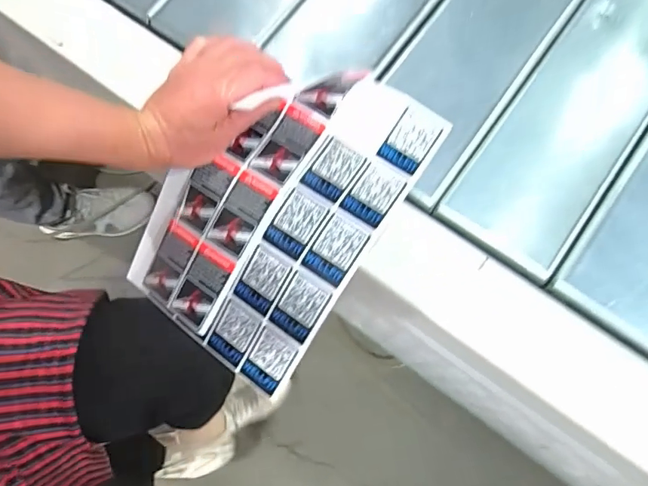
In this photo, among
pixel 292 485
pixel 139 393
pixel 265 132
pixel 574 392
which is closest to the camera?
pixel 574 392

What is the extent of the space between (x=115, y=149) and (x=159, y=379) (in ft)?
1.00

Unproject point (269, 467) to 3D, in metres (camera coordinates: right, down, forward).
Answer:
(-0.124, 0.512, 1.071)

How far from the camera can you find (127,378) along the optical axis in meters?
0.51

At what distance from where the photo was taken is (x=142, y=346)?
1.699 ft

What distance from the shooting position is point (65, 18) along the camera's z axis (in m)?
0.42

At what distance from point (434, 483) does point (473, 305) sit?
0.87 metres

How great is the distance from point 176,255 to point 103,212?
2.645 ft

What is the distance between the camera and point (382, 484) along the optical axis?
1054 millimetres

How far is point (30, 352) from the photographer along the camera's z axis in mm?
385

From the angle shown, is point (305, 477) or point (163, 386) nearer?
point (163, 386)

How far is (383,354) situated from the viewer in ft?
3.45

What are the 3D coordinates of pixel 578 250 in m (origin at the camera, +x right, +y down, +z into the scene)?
(0.189, 0.006, 0.349)

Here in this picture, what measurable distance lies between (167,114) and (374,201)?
166 millimetres

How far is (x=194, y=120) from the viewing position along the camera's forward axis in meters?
0.34

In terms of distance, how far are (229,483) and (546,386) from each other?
0.92 m

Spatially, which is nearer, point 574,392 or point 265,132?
point 574,392

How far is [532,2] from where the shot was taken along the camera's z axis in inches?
15.92

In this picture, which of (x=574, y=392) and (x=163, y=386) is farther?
(x=163, y=386)

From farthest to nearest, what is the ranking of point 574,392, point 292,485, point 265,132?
point 292,485 > point 265,132 > point 574,392

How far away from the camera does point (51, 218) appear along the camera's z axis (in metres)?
1.00

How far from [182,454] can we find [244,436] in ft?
0.42

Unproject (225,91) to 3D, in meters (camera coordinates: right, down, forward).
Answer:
(-0.070, -0.107, 0.333)
